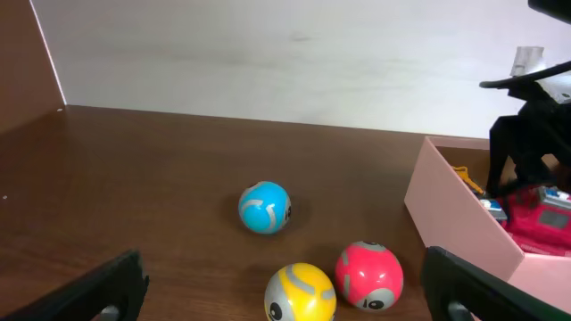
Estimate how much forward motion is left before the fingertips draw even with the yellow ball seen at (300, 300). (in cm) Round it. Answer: 8 centimetres
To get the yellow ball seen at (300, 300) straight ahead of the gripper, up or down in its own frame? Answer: down
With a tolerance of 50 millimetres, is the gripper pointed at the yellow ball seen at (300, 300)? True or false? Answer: false
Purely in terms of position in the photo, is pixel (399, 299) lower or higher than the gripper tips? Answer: lower
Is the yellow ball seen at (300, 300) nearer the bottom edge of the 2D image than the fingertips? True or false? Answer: true
